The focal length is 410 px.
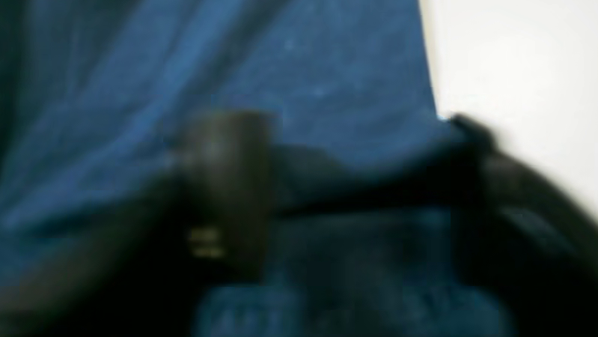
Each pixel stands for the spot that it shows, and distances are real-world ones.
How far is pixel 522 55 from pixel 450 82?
1.03 inches

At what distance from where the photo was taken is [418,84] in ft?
0.389

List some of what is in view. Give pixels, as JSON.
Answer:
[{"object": "blue fabric", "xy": [174, 52]}, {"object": "stitched hem", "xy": [355, 322]}]

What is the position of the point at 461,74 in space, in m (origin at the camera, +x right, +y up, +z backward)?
(0.053, 0.031, -0.128)

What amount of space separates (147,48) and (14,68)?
0.133ft

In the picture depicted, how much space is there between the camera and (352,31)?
126 millimetres

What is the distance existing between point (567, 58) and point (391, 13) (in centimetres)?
6.0

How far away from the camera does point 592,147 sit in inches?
4.59

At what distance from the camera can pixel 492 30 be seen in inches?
5.10

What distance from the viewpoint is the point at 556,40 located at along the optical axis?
0.125m

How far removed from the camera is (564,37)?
125 millimetres

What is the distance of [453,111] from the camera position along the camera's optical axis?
0.124m

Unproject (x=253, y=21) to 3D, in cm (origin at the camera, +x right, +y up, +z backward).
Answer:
(-1.3, 4.5, -13.0)

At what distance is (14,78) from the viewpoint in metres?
0.140

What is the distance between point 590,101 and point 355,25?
0.259 feet
